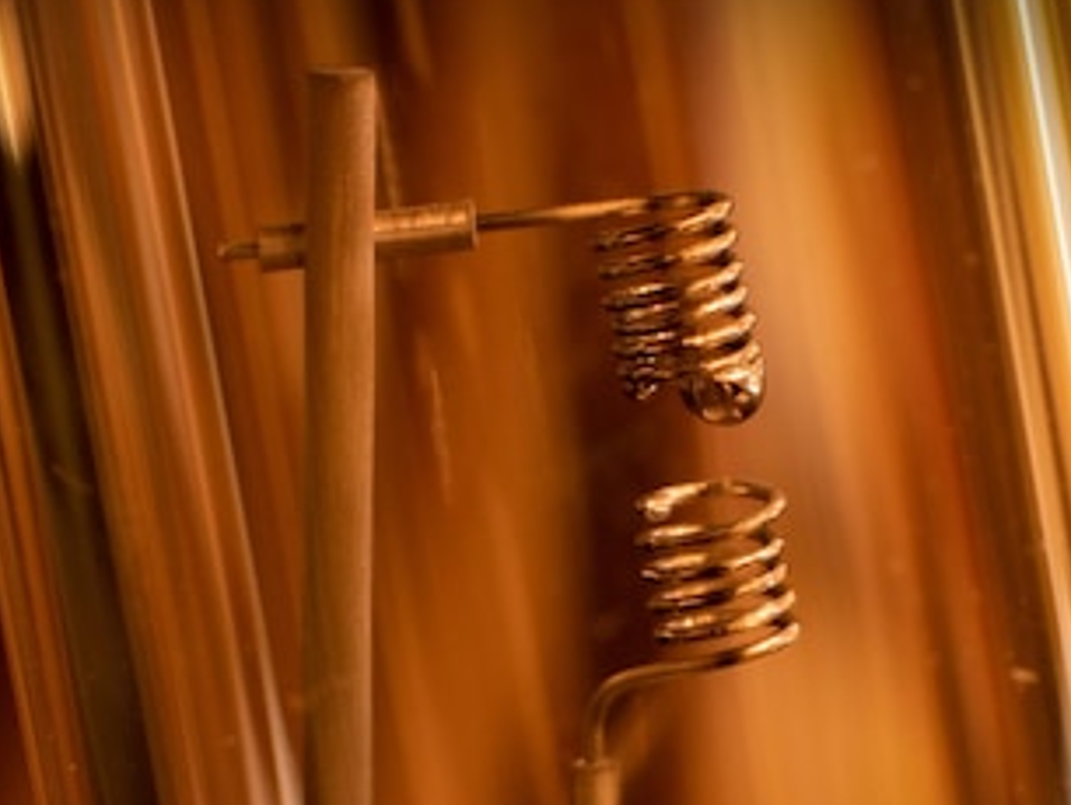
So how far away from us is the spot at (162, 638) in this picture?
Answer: 9.0 centimetres.
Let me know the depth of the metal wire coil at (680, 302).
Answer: 8.6 centimetres.
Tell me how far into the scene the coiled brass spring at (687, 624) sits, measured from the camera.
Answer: 8.7 centimetres.
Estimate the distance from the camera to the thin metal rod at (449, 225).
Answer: 8.6 centimetres.
